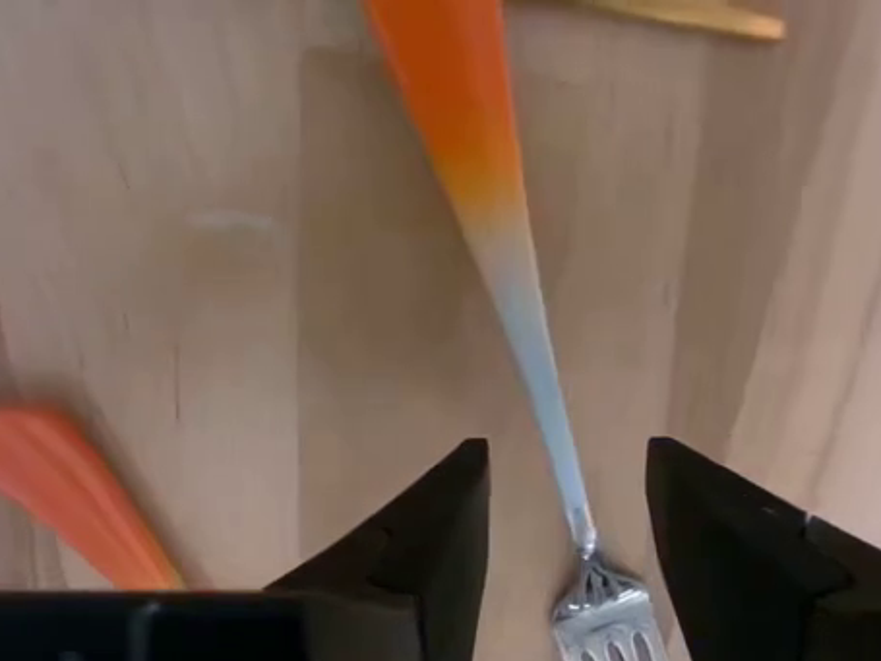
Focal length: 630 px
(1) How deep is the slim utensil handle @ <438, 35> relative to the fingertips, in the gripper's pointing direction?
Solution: 1.0 cm.
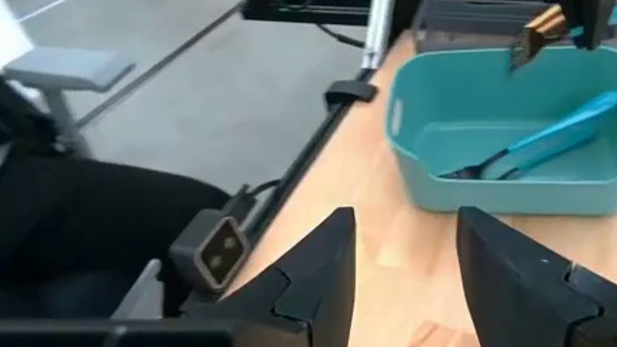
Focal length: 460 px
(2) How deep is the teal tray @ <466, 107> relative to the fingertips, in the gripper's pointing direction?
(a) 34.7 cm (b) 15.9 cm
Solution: a
